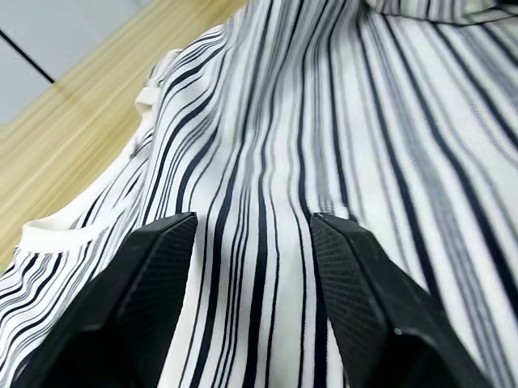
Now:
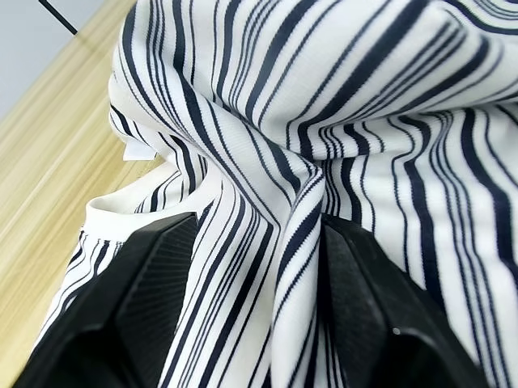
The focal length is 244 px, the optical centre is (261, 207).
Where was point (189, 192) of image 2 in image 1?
hidden
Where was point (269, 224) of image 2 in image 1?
hidden
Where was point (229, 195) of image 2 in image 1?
hidden
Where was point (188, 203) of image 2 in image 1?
hidden
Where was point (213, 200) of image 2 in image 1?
hidden
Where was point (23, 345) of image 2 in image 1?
out of view
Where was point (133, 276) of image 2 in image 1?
on the gripper
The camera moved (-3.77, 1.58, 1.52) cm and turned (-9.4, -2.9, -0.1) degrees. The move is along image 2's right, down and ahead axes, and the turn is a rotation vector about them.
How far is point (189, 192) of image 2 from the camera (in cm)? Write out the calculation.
Match in image 1: hidden, so can't triangulate
Depth by eye ≈ 15.2 cm
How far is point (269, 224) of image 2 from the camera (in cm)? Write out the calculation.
Match in image 1: hidden, so can't triangulate
Depth by eye ≈ 10.8 cm
